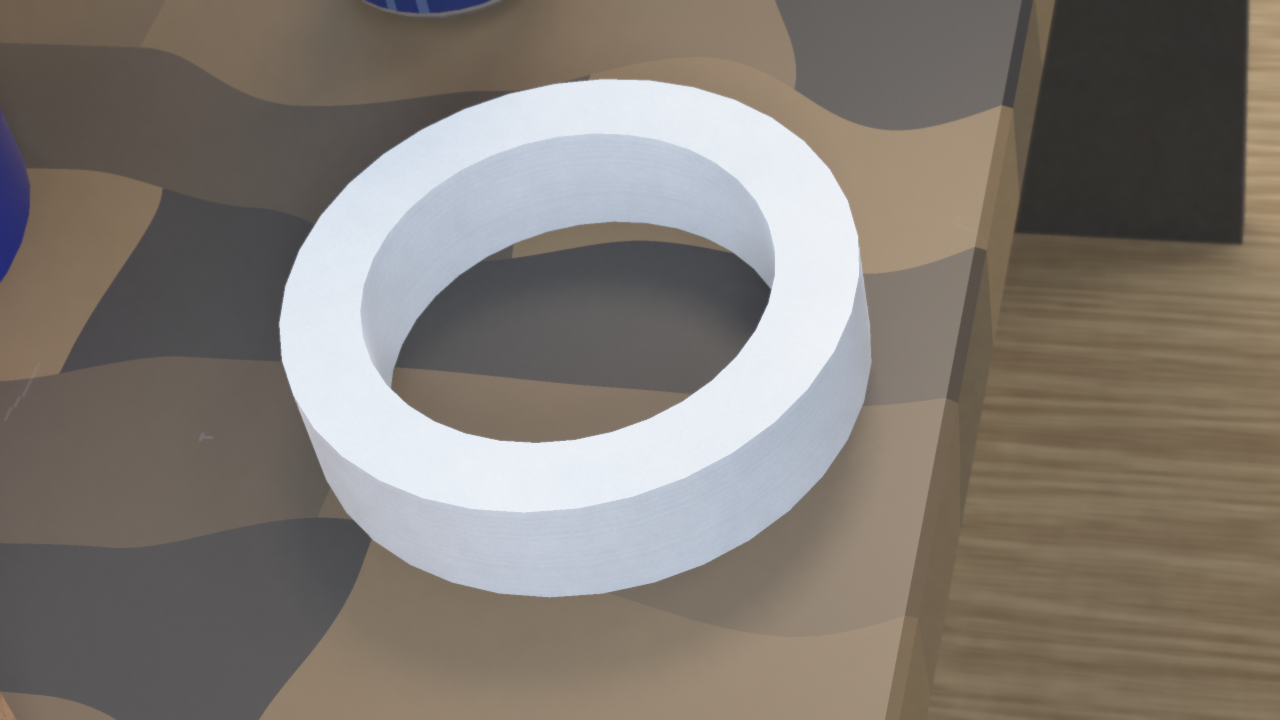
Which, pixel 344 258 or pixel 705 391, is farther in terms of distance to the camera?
pixel 344 258

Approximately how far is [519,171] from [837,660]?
4.79 inches

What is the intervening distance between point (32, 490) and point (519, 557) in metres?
0.103

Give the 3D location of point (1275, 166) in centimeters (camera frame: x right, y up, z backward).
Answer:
(34.5, 10.5, -142.6)

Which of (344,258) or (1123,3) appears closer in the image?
(344,258)

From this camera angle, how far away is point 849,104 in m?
0.528

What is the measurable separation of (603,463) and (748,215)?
0.068 meters

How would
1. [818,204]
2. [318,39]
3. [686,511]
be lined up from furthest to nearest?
[318,39], [818,204], [686,511]

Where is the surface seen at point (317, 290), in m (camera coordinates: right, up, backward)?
(-0.059, 0.013, -0.482)

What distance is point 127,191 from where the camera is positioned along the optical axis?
545mm

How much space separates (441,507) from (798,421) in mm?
63

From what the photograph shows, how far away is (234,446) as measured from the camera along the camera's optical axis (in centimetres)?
49.3

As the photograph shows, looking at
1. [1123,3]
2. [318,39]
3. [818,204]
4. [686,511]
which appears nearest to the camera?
[686,511]

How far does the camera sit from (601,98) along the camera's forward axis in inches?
19.89

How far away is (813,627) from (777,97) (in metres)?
0.132

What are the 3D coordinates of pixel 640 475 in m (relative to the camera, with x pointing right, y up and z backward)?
(0.000, -0.019, -0.441)

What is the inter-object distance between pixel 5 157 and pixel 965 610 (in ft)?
2.623

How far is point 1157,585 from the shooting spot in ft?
4.121

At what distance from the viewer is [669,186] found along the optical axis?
50.4 cm

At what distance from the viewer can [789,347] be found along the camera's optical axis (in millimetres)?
455

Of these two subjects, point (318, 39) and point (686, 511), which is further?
point (318, 39)

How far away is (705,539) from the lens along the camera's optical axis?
1.486 ft

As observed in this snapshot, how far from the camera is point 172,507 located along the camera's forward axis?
48.5cm
